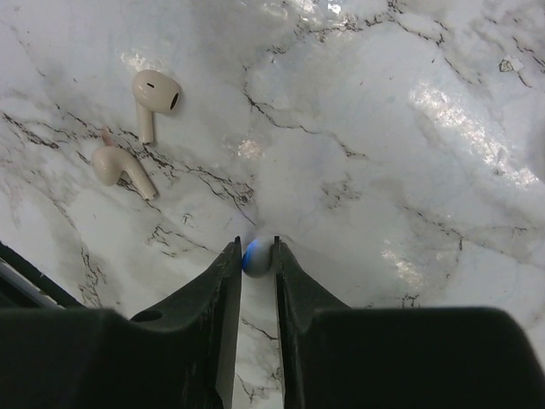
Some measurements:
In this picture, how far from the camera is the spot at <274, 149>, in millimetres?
144 millimetres.
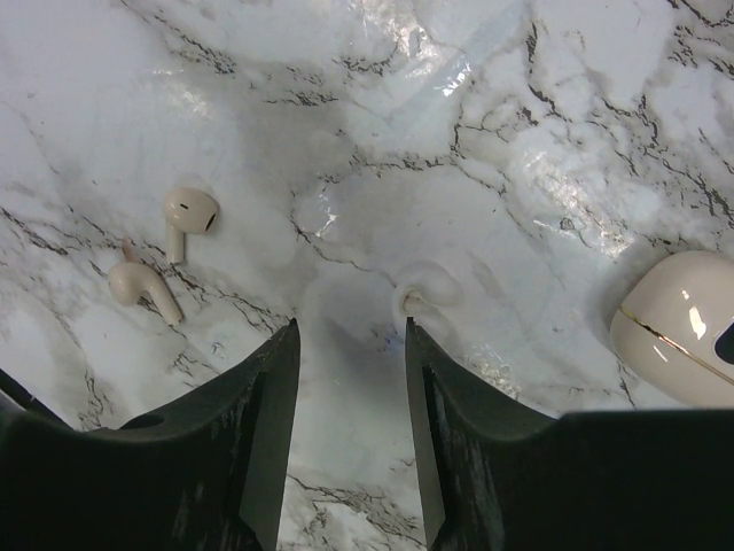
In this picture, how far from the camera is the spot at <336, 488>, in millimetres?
195 millimetres.
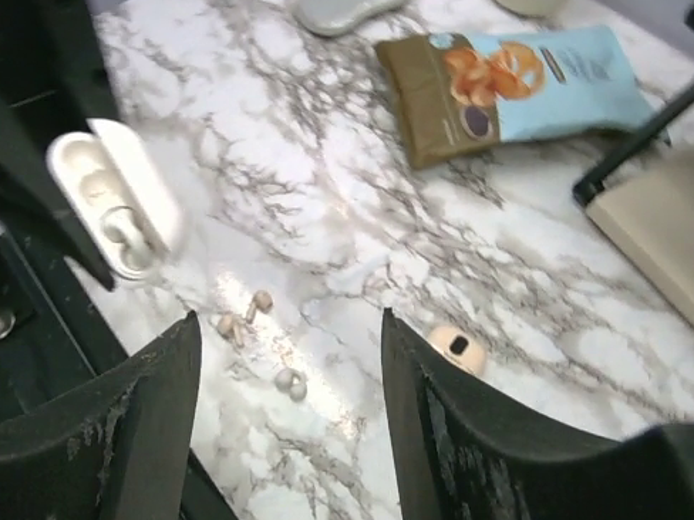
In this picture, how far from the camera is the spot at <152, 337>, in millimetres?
506 millimetres.
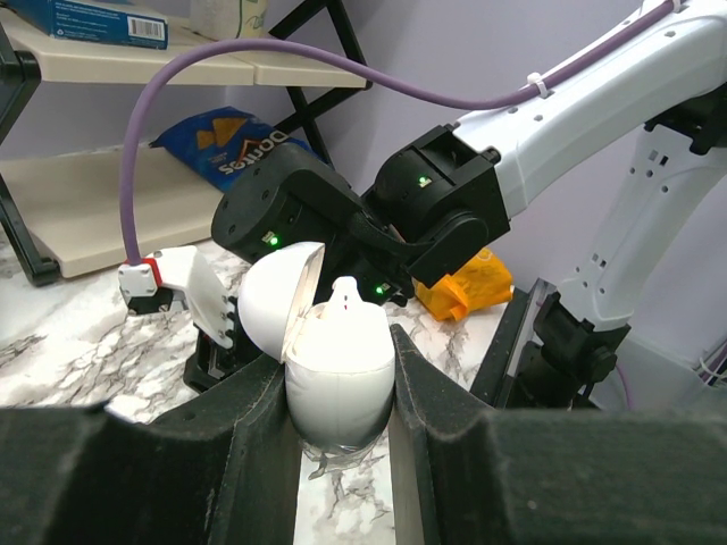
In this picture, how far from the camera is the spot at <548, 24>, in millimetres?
642 millimetres.
